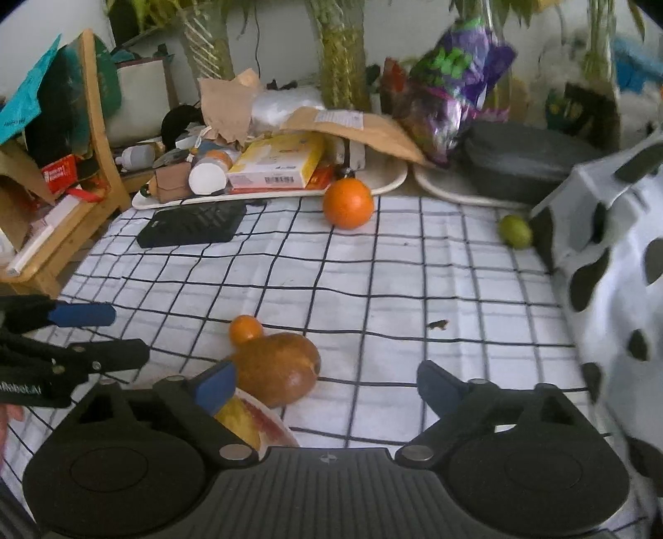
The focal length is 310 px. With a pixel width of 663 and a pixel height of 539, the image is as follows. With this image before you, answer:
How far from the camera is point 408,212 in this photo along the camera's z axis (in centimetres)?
32.2

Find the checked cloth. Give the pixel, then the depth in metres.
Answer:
(373, 282), 0.263 metres

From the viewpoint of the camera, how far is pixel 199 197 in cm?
38.0

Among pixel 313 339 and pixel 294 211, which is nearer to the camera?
pixel 313 339

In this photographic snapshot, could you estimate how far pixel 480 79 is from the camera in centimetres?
28.1

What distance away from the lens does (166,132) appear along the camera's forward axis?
2.398ft

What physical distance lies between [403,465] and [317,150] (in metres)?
0.402

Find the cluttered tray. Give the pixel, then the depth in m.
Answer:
(389, 182), 0.348 m

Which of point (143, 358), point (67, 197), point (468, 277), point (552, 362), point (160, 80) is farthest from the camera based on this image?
point (160, 80)

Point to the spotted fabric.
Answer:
[613, 270]

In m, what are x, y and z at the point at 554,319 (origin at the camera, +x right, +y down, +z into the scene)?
(0.191, 0.025, 0.210)

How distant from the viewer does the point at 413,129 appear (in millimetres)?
347

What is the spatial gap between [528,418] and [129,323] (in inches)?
12.83

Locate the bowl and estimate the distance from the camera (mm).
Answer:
(273,419), 163 mm

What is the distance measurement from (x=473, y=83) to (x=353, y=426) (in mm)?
385

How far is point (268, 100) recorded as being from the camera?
428 mm

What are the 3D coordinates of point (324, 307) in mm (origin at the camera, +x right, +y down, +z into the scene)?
(-3, 15, 252)

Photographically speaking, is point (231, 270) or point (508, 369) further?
point (231, 270)

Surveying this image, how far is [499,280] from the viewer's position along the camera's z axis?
24.5 centimetres

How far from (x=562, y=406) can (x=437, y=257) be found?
0.723 ft

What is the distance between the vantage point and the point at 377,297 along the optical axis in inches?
9.93
